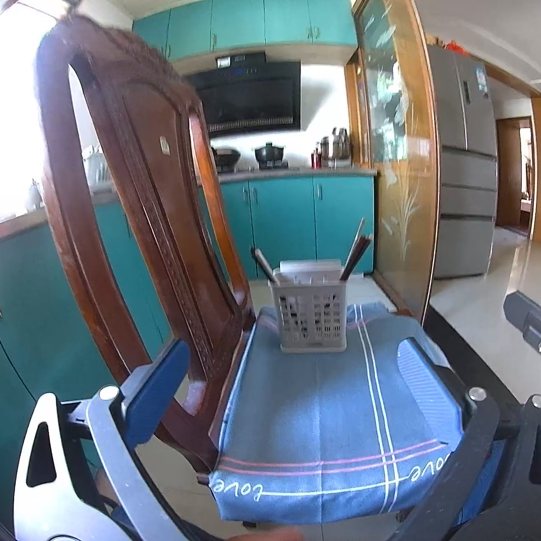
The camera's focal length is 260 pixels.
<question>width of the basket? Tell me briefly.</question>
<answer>The basket: about 5.1 inches.</answer>
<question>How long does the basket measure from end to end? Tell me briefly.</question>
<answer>7.2 inches, roughly.</answer>
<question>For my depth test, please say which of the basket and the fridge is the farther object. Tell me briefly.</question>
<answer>Looks like the fridge.</answer>
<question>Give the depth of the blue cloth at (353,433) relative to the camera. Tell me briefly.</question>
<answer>Somewhere near 11.9 inches.</answer>
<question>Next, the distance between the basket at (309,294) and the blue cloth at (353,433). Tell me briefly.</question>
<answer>Roughly 9.6 inches.</answer>
